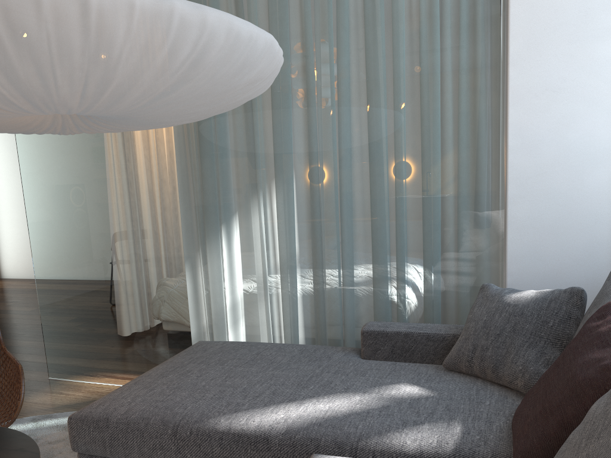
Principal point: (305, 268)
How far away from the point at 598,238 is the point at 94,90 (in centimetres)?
208

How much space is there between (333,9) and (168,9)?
155 centimetres

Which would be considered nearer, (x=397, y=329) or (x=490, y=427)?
(x=490, y=427)

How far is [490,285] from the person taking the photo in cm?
222

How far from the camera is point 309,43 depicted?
8.45 ft

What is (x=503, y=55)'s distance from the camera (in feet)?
7.55

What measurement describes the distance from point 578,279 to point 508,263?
301mm

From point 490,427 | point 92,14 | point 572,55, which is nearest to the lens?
point 92,14

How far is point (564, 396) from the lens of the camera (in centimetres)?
134

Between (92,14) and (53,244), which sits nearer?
(92,14)

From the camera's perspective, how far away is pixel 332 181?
266 cm

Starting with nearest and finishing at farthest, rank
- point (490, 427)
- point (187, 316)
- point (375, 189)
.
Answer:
1. point (490, 427)
2. point (375, 189)
3. point (187, 316)

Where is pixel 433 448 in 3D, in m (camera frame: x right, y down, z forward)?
(0.38, 0.53, 1.56)

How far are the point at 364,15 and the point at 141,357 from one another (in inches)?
90.6

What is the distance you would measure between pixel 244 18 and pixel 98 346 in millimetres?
2139

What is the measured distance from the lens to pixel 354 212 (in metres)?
2.65

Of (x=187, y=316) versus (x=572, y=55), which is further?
(x=187, y=316)

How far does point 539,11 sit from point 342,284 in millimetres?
1501

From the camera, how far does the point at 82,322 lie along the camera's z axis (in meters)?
3.37

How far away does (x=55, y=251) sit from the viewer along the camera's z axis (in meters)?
3.34

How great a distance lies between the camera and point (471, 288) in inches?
99.2

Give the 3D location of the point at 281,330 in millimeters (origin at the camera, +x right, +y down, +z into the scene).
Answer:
(-133, 337, 2897)

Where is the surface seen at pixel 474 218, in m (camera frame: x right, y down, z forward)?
(0.79, -0.23, 2.46)
